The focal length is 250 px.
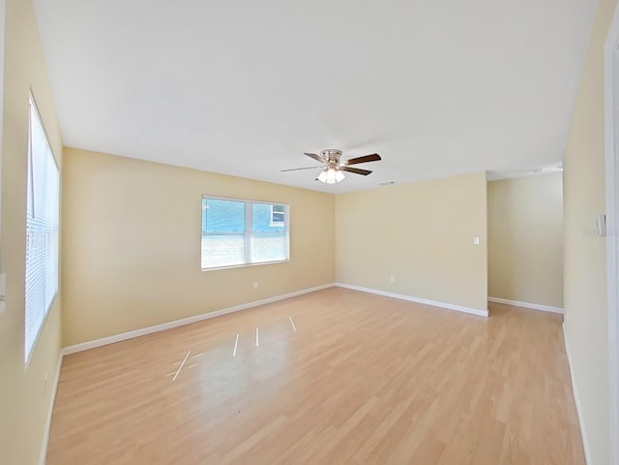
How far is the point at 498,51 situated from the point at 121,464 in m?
3.19

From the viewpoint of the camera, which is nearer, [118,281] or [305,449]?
[305,449]

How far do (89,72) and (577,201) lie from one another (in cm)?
356

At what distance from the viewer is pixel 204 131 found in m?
2.49

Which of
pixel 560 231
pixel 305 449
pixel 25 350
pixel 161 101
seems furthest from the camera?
pixel 560 231

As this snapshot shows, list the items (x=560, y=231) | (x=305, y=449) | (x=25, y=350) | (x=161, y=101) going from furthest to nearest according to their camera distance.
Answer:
(x=560, y=231) > (x=161, y=101) > (x=305, y=449) > (x=25, y=350)

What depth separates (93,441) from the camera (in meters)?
1.63

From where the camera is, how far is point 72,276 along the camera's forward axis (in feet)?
9.35

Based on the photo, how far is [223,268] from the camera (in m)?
4.18

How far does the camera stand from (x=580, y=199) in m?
1.77

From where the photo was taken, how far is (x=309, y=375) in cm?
238

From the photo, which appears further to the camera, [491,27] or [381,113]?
[381,113]

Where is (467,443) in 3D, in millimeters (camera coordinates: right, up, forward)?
(1025, -1363, 1624)

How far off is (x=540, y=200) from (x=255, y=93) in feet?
16.4

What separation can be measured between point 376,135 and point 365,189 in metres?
3.12

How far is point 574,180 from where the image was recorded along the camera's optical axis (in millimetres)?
2137

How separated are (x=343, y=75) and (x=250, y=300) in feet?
12.8

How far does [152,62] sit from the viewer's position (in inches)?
59.3

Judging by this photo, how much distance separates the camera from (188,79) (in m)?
1.68

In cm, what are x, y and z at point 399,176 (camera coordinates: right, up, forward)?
(160, 98, 442)

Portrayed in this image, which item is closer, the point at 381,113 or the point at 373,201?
the point at 381,113

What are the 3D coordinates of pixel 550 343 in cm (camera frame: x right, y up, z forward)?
(292, -134, 304)

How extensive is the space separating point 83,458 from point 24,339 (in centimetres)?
91
